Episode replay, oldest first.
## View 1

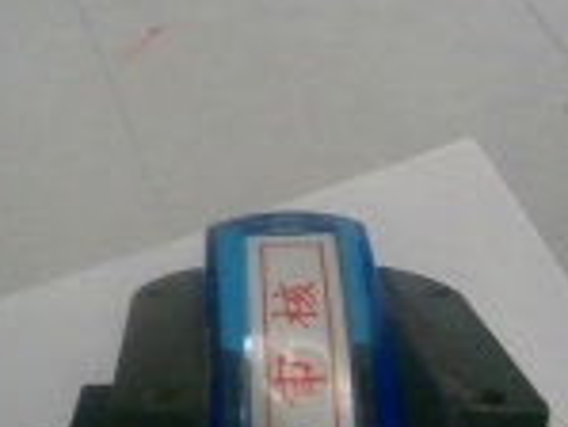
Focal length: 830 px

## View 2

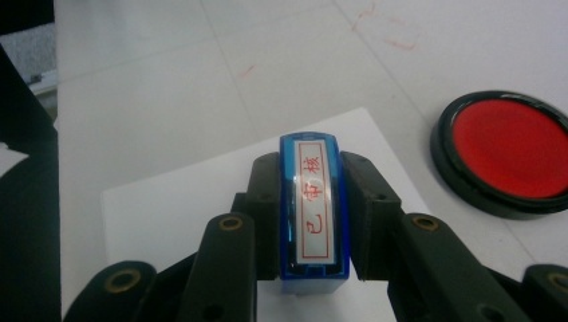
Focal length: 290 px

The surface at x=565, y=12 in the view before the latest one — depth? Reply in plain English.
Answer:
Its depth is about 190 millimeters.
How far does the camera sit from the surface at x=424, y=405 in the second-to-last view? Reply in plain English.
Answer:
About 79 millimeters from the camera.
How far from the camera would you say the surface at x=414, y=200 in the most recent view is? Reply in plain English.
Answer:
Estimated at 143 millimeters.
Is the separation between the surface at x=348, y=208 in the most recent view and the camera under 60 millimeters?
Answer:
nope
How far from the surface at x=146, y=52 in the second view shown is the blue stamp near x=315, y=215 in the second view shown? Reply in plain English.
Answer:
That's roughly 177 millimeters.
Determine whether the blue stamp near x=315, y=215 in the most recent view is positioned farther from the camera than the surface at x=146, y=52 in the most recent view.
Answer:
nope
